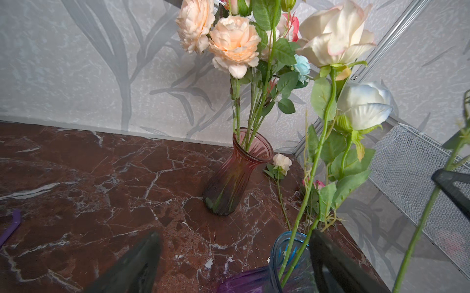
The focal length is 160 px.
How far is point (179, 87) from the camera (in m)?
0.51
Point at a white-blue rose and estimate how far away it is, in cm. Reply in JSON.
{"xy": [364, 107], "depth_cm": 19.4}
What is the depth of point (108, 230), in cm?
32.2
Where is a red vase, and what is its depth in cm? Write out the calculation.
Position in the image: (244, 175)
Endpoints: (216, 214), (259, 133)
Size in the image = √((259 - 216)² + (214 - 133)²) = 92 px
Actual size ≈ 22.4 cm
Distance = focal length × actual size / size in the image = 160 × 22.4 / 92 = 39.0 cm
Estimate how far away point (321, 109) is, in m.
0.20
